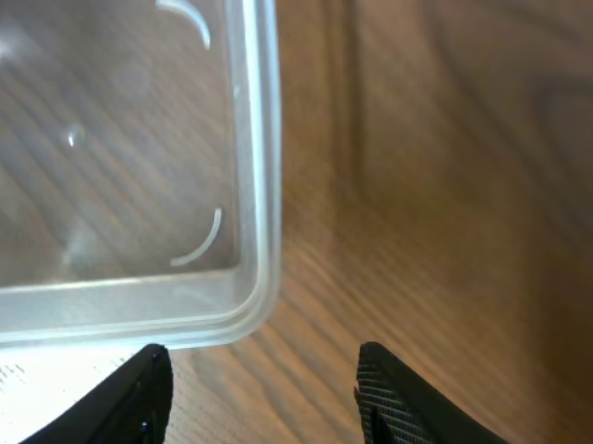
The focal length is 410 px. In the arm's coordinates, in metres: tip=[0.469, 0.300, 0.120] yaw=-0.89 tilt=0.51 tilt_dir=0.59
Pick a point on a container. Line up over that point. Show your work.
Container: at (67, 119)
Going straight down, the gripper lands at: (246, 309)
Gap right in the picture ≈ -0.097 m
Gap up in the picture ≈ 0.102 m
Picture right, in the arm's axes = (cos(yaw), sin(yaw)) = (cos(-0.89), sin(-0.89)) = (0.629, -0.777)
Picture up, in the arm's axes = (-sin(yaw), cos(yaw)) = (0.777, 0.629)
Move = gap right × picture right + gap up × picture up = -0.097 × (0.629, -0.777) + 0.102 × (0.777, 0.629) = (0.018, 0.140) m
New position = tip + move = (0.469, 0.300) + (0.018, 0.140) = (0.487, 0.440) m
Length of the move = √(0.018² + 0.140²) = 0.141 m
Lined up before moving (within 0.02 m)? 0.141 ≥ 0.02, so no
